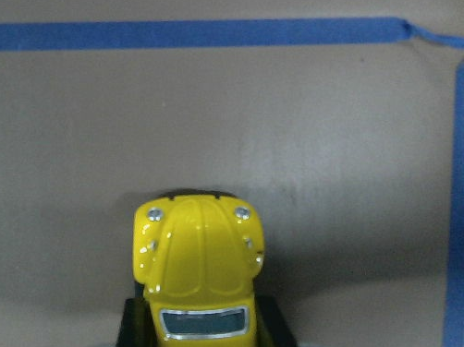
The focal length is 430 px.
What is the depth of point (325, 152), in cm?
17.6
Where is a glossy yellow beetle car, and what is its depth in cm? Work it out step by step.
Location: (198, 243)
Edges: (143, 289), (252, 289)
Apparent size = 252 − 143 = 109 px
Physical size ≈ 3.7 cm
Distance = focal length × physical size / apparent size = 430 × 3.7 / 109 = 14.6 cm
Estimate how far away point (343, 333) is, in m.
0.185
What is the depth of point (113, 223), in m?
0.172
